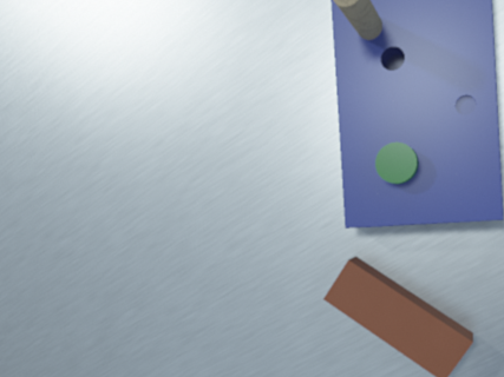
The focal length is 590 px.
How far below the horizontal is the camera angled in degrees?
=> 69 degrees
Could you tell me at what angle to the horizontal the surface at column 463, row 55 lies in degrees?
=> 0 degrees
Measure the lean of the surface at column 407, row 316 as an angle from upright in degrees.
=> 90 degrees
